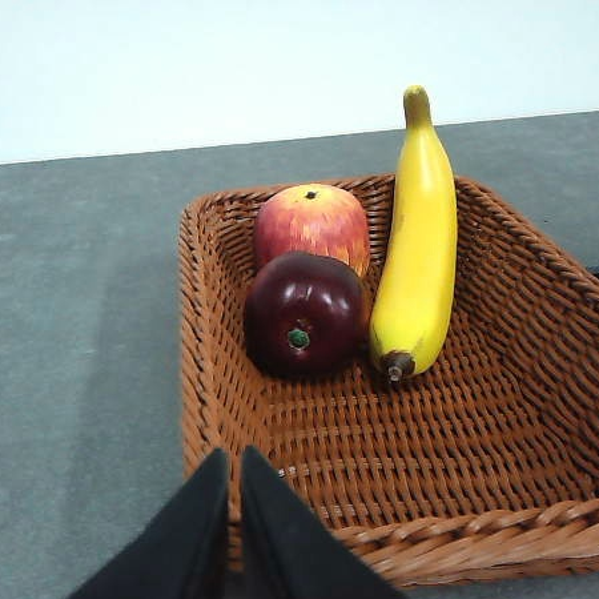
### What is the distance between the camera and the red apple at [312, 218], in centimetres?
Estimated at 33.3 centimetres.

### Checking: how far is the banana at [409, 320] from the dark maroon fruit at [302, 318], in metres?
Around 0.050 metres, point to point.

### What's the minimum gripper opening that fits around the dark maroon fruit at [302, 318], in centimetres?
5.9 centimetres

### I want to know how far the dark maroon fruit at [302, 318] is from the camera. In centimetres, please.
I'd estimate 28.7 centimetres.

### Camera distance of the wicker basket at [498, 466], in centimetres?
It's 25.9 centimetres away.

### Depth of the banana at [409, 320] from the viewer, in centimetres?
28.7 centimetres or so.

